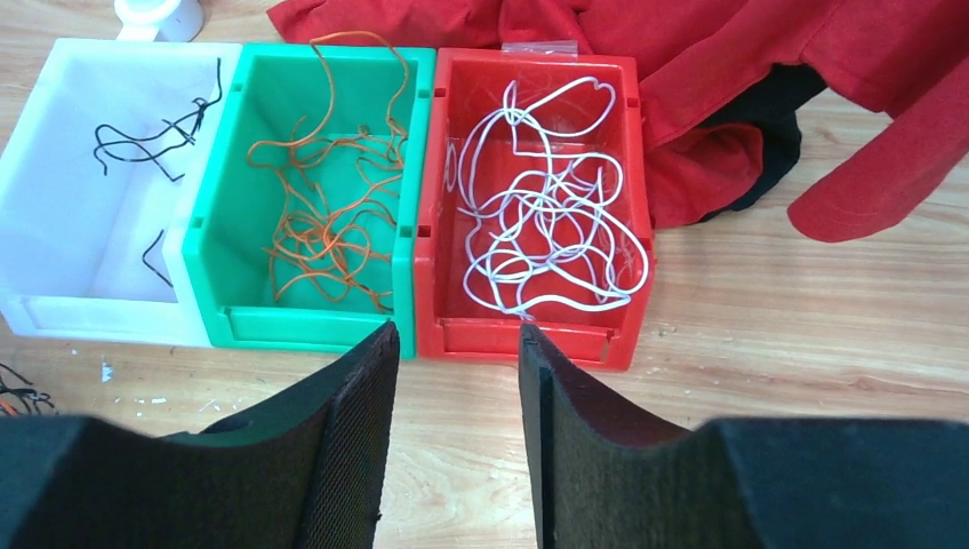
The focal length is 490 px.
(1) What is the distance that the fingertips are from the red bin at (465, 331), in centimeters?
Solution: Approximately 12.2 centimeters.
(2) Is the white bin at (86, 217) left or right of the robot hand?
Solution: Left.
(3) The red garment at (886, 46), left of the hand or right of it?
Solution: Right.
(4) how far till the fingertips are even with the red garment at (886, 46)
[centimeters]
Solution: Approximately 9.9 centimeters.
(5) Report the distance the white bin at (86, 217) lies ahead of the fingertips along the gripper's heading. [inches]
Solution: Approximately 6.0 inches.
